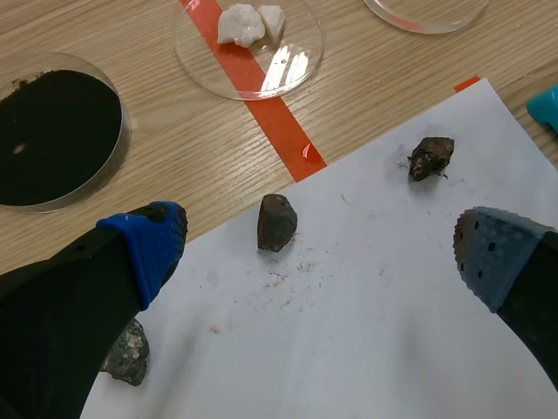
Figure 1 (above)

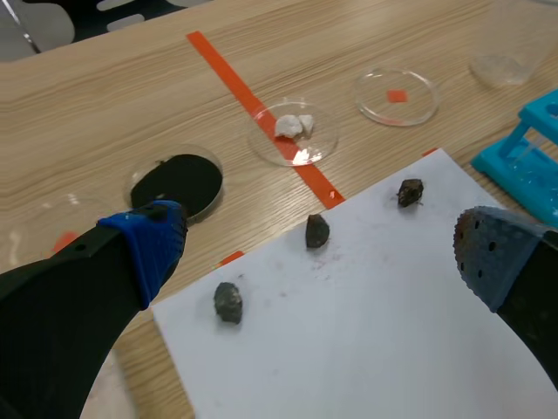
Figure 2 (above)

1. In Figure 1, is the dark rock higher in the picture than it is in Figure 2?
Yes.
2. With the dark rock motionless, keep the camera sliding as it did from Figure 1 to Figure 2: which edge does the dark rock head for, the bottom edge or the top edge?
The bottom edge.
